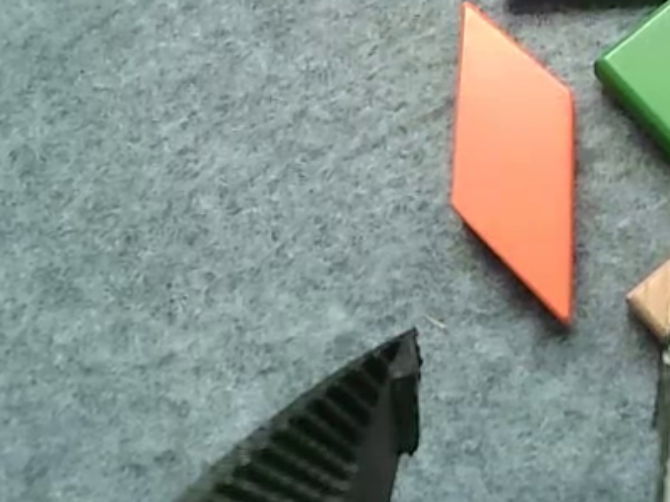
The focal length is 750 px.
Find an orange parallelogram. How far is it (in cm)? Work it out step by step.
Pixel: (511, 183)
Edges: (454, 162), (573, 163)
Size in pixels = sqrt((573 - 454)^2 + (163 - 162)^2) = 119 px
Physical size ≈ 2.5 cm
Depth = focal length * physical size / size in pixels = 750 * 2.5 / 119 = 15.8 cm
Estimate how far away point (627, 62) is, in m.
0.16
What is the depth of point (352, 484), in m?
0.09
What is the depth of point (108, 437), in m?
0.17
